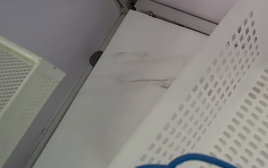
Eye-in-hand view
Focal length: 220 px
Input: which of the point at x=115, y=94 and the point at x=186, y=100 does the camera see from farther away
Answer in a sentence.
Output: The point at x=115, y=94 lies farther out.
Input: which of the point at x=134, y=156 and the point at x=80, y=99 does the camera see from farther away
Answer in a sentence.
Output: The point at x=80, y=99 lies farther out.
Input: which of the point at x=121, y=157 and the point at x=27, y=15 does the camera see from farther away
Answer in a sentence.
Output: The point at x=27, y=15 lies farther out.
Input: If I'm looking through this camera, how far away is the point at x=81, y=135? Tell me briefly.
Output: Roughly 34.2 centimeters.
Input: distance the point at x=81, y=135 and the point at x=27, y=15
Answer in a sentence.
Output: It's about 15.8 centimeters.
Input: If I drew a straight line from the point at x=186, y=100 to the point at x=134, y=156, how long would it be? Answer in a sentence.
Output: It comes to 6.3 centimeters.
